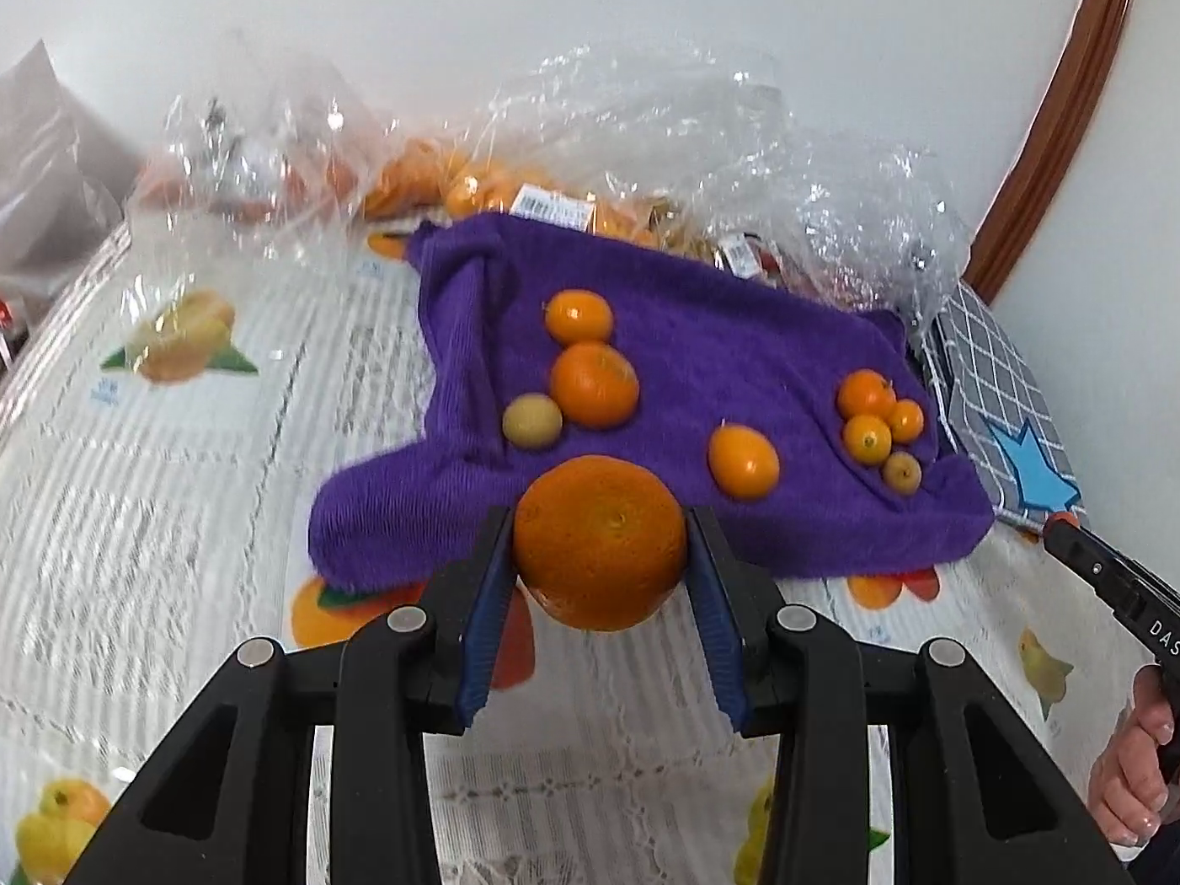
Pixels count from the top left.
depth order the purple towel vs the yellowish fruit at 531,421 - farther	the purple towel
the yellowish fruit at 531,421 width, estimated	0.026m
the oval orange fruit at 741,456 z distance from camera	0.231m
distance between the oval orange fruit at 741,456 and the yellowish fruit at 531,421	0.097m
